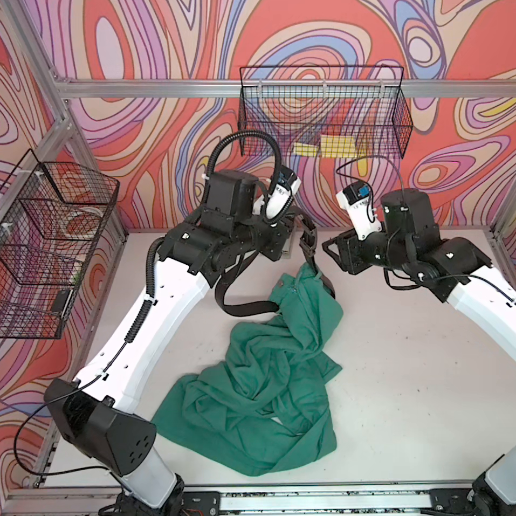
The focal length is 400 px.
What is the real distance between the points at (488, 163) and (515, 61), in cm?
27.0
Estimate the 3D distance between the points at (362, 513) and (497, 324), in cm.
50.1
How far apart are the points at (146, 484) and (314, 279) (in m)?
0.490
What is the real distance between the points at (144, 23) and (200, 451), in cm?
90.1
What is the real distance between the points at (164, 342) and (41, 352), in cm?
58.5
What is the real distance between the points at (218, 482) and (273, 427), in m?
0.151
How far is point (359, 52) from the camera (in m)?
0.887
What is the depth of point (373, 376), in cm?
92.7
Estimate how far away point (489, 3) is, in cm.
81.7
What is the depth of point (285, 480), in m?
0.790
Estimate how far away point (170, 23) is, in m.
0.836
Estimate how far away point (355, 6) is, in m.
0.817
